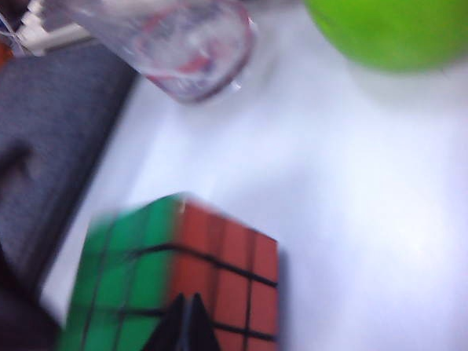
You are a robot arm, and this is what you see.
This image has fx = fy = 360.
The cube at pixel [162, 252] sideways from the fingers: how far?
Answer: Approximately 1.0 centimeters to the left.
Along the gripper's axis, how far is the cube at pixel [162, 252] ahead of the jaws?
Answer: About 1.7 centimeters.
